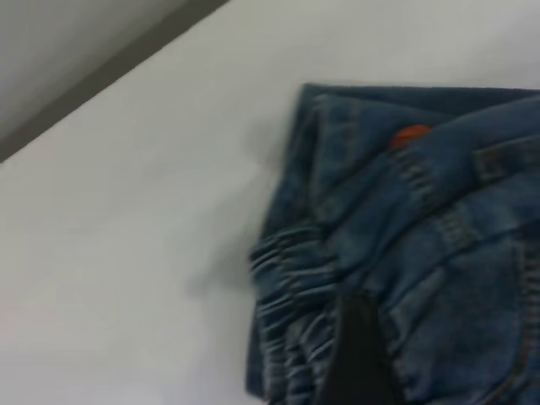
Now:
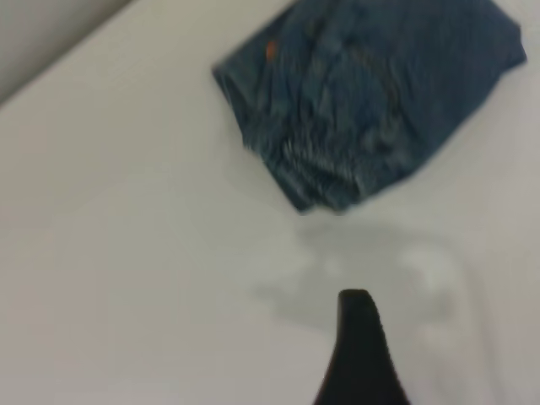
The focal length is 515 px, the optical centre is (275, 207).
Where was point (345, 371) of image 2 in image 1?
on the gripper
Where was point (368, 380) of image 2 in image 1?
on the gripper
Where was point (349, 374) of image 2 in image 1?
on the gripper
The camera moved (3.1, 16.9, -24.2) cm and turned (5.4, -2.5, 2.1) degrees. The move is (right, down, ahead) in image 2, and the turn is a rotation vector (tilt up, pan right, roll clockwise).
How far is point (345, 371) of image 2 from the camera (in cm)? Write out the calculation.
In image 1: it moves with the camera, so can't triangulate
Estimated depth ≈ 9.0 cm
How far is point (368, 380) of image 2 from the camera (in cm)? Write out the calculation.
In image 1: it moves with the camera, so can't triangulate
Estimated depth ≈ 8.7 cm
